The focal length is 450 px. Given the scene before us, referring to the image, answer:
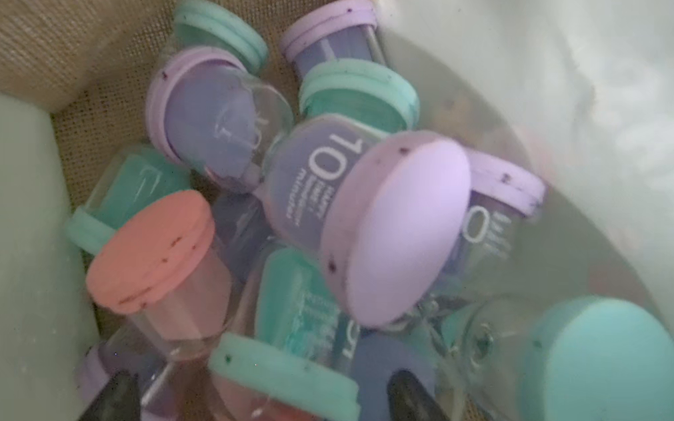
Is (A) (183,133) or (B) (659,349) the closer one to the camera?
(B) (659,349)

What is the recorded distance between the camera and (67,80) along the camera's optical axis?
157 millimetres

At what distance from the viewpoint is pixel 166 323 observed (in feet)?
0.45

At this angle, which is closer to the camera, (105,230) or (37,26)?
(37,26)

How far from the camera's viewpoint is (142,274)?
126 mm

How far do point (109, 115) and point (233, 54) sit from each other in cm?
7.3

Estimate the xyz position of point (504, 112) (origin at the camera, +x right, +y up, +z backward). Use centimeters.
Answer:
(5.3, 3.0, -15.1)

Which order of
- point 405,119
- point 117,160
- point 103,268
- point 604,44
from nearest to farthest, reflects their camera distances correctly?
point 604,44
point 103,268
point 405,119
point 117,160

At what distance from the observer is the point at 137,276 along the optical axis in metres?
0.13

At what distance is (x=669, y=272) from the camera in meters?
0.12

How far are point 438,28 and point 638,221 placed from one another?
0.08m

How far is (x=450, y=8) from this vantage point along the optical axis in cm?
14.9

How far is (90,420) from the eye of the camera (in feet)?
0.25

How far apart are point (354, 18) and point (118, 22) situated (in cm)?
9.3

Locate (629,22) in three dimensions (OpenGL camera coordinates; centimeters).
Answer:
(6.4, 3.9, -10.4)

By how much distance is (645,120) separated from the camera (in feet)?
0.37

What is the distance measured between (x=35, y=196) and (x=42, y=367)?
55mm

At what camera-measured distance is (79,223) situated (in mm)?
157

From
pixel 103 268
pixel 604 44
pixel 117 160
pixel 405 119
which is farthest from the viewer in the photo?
pixel 117 160

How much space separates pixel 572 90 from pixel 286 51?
11.0 centimetres

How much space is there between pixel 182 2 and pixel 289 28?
0.154 ft

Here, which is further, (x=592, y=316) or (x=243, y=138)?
(x=243, y=138)

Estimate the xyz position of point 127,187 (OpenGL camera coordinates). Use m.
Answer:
(-0.083, 0.008, -0.166)
